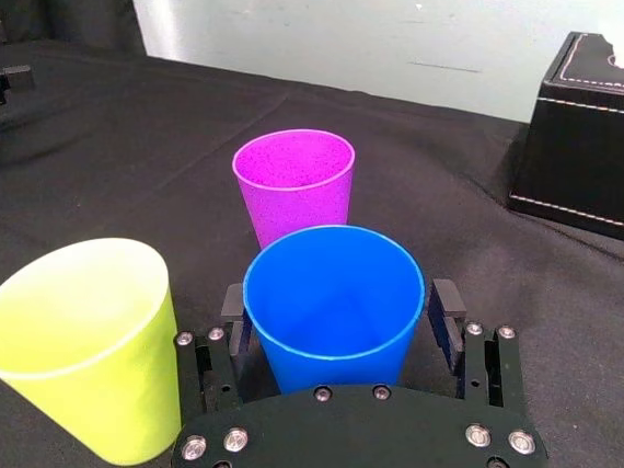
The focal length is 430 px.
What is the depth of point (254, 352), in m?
0.226
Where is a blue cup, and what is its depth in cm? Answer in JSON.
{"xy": [333, 304], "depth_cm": 19.6}
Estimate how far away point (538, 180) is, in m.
0.290
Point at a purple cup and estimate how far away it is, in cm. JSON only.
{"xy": [295, 190], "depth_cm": 19.4}
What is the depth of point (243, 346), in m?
0.161
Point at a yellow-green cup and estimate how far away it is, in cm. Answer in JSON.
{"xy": [80, 347], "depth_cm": 18.4}
